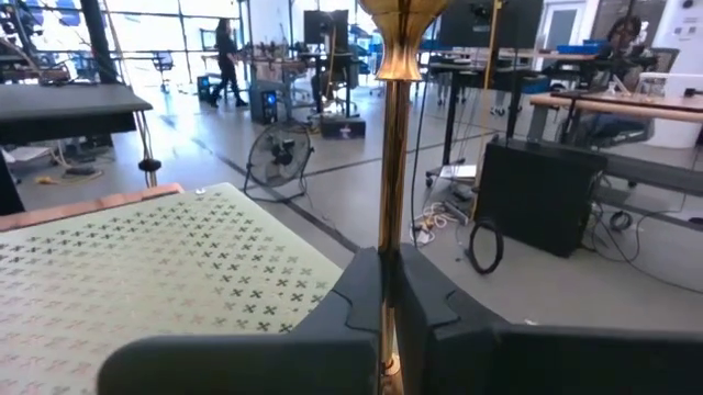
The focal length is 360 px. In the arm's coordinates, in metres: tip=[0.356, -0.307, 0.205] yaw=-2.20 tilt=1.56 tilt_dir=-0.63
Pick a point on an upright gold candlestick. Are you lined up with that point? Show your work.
Upright gold candlestick: pixel (391, 131)
Going straight down, the gripper lands at: (383, 260)
Offset right in the image ~ 0.000 m
Offset up in the image ~ -0.003 m
Image right, in the arm's axes = (cos(yaw), sin(yaw)) = (cos(-2.20), sin(-2.20)) = (-0.589, -0.808)
Image up, in the arm's axes = (-sin(yaw), cos(yaw)) = (0.808, -0.589)
Move = offset right * image right + offset up * image up = 0.000 * (-0.589, -0.808) + (-0.003) * (0.808, -0.589) = (-0.002, 0.002) m
Goal = tip + move = (0.356, -0.307) + (-0.002, 0.002) = (0.354, -0.305) m
Distance to move = sqrt((-0.002)**2 + 0.002**2) = 0.003 m
Lined up (within 0.02 m)? 0.003 < 0.02, so yes
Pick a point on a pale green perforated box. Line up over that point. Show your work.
Pale green perforated box: pixel (143, 273)
Going straight down, the gripper lands at: (383, 260)
Offset right in the image ~ -0.135 m
Offset up in the image ~ 0.092 m (measured parallel to the ground, though from here the point appears below the landing spot)
Image right, in the arm's axes = (cos(yaw), sin(yaw)) = (cos(-2.20), sin(-2.20)) = (-0.589, -0.808)
Image up, in the arm's axes = (-sin(yaw), cos(yaw)) = (0.808, -0.589)
Move = offset right * image right + offset up * image up = -0.135 * (-0.589, -0.808) + 0.092 * (0.808, -0.589) = (0.154, 0.055) m
Goal = tip + move = (0.356, -0.307) + (0.154, 0.055) = (0.510, -0.252) m
Distance to move = sqrt(0.154**2 + 0.055**2) = 0.164 m
Lined up before moving (within 0.02 m)? 0.164 >= 0.02, so no
